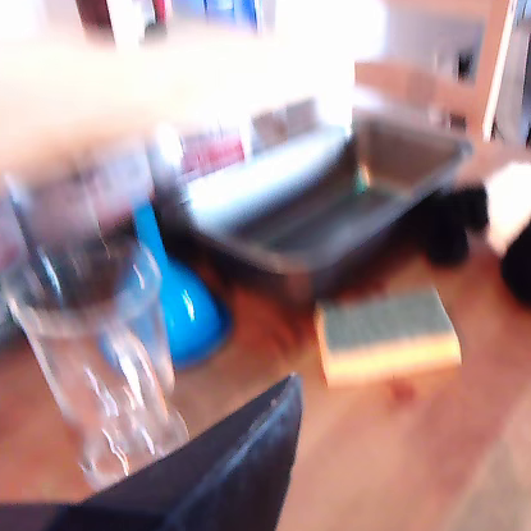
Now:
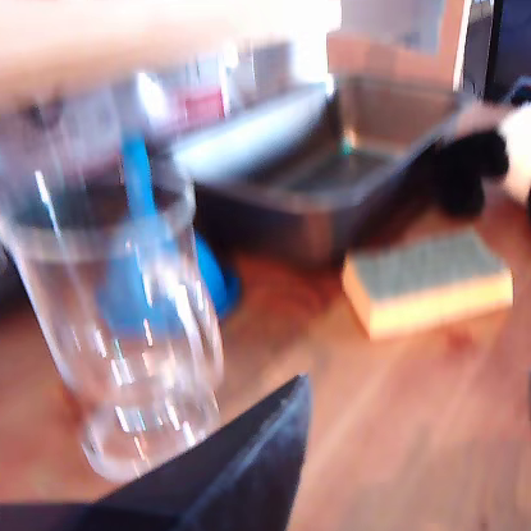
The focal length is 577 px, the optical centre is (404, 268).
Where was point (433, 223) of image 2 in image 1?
[418, 271]
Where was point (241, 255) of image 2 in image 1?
[240, 291]
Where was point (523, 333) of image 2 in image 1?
[462, 391]
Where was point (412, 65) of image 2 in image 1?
[449, 95]
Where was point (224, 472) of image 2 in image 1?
on the gripper
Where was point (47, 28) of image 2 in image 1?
[86, 107]
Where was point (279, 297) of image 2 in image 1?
[262, 335]
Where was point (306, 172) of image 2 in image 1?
[318, 209]
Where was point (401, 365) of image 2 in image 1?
[346, 411]
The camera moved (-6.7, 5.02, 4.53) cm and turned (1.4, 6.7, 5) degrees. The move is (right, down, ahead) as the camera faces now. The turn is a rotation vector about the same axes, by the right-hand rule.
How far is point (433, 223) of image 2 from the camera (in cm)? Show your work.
In image 1: (418, 271)
Lens distortion: small
Without the rotation = (418, 271) rotated by (-1.4, -6.7, -5) degrees = (351, 287)
Parallax in x = 351 - 433 = -82 px
Pixels from centre = 351 - 404 = -53 px
Depth = (focal length × move right - pixels from centre × move ahead) / parallax = (577 × (-6.7) - (-53) × 4.53) / (-82) = (-3865.9 - (-240.09)) / (-82) = -3625.81 / (-82) = 44.2 cm
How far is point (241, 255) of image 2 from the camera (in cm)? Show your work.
In image 1: (240, 291)
Lens distortion: small
Without the rotation = (240, 291) rotated by (-1.4, -6.7, -5) degrees = (167, 324)
Parallax in x = 167 - 241 = -74 px
Pixels from centre = 167 - 404 = -237 px
Depth = (focal length × move right - pixels from centre × move ahead) / parallax = (577 × (-6.7) - (-237) × 4.53) / (-74) = (-3865.9 - (-1073.61)) / (-74) = -2792.29 / (-74) = 37.7 cm
